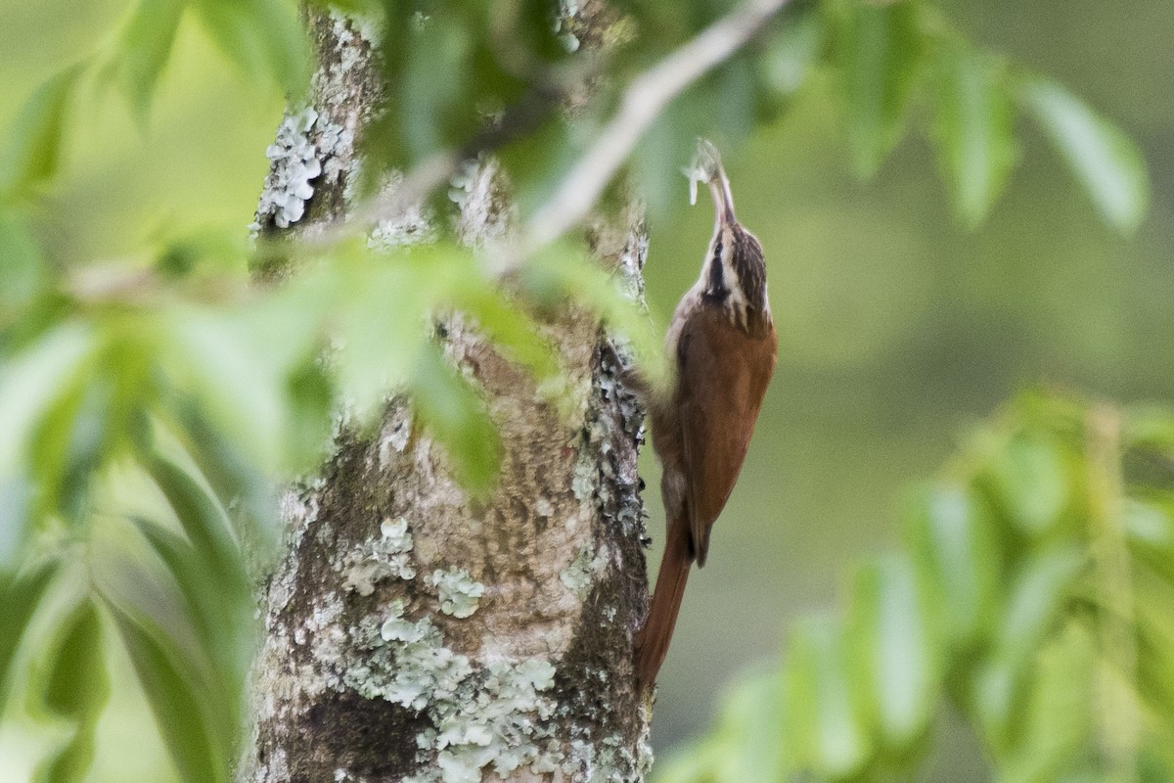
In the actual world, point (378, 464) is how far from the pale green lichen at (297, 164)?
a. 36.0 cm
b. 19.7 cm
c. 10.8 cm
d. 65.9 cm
c. 10.8 cm

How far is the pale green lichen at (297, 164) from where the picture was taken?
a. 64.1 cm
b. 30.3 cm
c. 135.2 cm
a. 64.1 cm

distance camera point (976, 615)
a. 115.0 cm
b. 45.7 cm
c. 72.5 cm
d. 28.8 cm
b. 45.7 cm

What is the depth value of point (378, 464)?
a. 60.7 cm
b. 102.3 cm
a. 60.7 cm

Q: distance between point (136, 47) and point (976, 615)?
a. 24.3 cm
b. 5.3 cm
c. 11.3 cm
a. 24.3 cm

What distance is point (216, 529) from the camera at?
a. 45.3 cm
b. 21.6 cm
a. 45.3 cm

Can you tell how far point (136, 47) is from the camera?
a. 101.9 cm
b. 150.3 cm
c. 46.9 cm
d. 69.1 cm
c. 46.9 cm

